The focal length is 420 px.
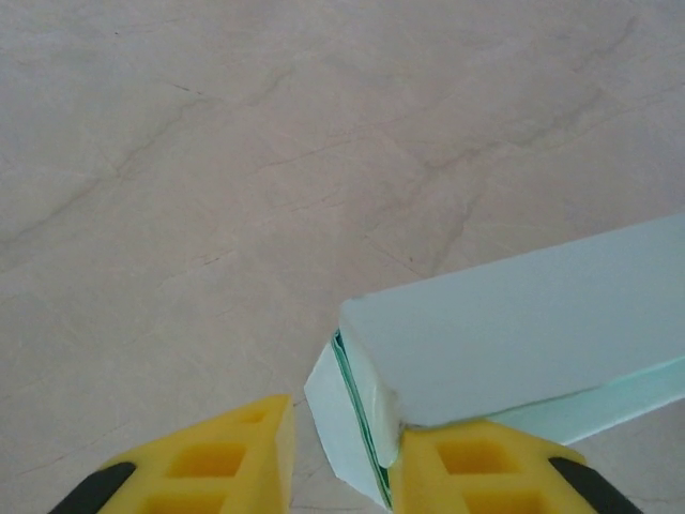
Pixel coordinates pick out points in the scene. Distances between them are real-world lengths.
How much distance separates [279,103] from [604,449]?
0.251 meters

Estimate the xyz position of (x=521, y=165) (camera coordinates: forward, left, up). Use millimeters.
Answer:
(257, -114, 57)

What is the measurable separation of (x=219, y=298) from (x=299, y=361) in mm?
49

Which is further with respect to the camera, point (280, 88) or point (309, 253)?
point (280, 88)

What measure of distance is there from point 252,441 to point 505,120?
265 millimetres

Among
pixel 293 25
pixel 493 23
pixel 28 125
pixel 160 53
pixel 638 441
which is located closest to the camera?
pixel 638 441

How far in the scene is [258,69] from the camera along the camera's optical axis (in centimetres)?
26.3

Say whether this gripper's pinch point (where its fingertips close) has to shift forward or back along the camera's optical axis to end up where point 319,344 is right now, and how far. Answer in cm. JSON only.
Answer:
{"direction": "forward", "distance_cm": 10.7}

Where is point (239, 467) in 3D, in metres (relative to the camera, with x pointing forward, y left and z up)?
(0.063, 0.015, -0.031)

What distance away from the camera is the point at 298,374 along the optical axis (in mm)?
193

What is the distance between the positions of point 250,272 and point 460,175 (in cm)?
13.5

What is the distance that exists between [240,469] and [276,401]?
0.024 meters

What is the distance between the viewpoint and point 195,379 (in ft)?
0.614

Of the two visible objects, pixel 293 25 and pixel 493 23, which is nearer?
pixel 293 25

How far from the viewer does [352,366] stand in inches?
3.77

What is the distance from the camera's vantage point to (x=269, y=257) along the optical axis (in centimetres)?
21.4

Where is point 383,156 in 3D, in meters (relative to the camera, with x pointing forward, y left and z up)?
(0.247, -0.028, 0.060)

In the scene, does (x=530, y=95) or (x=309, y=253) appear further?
(x=530, y=95)

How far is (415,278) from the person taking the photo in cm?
21.9

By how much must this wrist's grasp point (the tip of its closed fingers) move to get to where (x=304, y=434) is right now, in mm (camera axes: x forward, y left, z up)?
(90, 15, -42)

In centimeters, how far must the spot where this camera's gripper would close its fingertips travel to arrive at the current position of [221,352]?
11.4

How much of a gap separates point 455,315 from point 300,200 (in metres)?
0.151

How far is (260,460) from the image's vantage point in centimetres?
6.3

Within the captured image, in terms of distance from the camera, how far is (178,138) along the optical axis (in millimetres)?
236

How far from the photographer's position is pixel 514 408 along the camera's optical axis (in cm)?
7.6

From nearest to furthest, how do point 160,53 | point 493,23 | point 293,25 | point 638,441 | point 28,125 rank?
1. point 638,441
2. point 28,125
3. point 160,53
4. point 293,25
5. point 493,23

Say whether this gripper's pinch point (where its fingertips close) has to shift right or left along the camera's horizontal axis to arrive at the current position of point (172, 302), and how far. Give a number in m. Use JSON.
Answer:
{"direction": "left", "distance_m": 0.079}
